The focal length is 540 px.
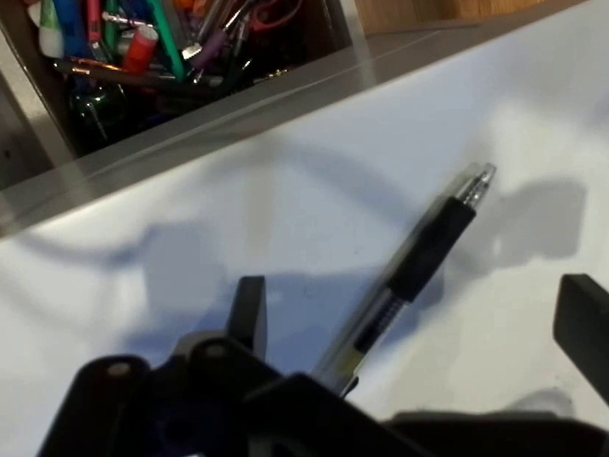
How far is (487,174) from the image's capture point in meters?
0.188

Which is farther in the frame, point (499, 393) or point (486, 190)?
point (499, 393)

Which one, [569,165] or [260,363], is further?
[569,165]

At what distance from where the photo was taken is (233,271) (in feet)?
0.571

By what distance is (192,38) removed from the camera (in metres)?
0.470

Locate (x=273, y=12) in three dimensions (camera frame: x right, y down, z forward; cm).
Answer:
(-2.8, -19.4, 48.8)

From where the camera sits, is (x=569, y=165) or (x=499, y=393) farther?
(x=499, y=393)

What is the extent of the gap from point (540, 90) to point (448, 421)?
0.431 feet

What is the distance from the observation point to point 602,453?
0.248 feet

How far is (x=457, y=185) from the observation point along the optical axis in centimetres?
18.6

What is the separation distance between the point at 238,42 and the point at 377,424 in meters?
0.450

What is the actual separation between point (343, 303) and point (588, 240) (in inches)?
3.98

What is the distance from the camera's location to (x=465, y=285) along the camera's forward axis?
0.200 m

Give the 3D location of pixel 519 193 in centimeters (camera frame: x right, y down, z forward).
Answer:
(7.7, -1.3, 19.4)

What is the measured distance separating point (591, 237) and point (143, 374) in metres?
0.177

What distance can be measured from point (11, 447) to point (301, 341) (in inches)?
3.88

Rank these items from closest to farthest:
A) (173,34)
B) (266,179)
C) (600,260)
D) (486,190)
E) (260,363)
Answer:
(260,363)
(266,179)
(486,190)
(600,260)
(173,34)

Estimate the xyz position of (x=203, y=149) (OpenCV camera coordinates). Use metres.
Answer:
(-0.033, -0.025, 0.175)

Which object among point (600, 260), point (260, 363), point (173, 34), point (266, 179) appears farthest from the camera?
point (173, 34)

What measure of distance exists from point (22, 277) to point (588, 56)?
0.195 m

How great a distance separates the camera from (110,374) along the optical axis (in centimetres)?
10.5

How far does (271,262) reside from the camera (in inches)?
6.95

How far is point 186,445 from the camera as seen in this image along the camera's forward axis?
115 millimetres
